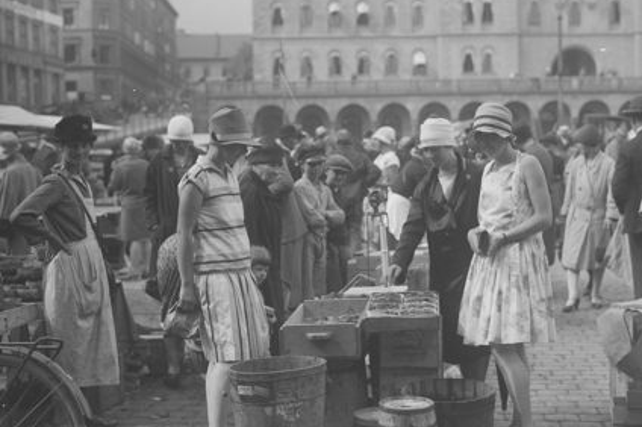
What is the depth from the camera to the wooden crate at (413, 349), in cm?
544.1
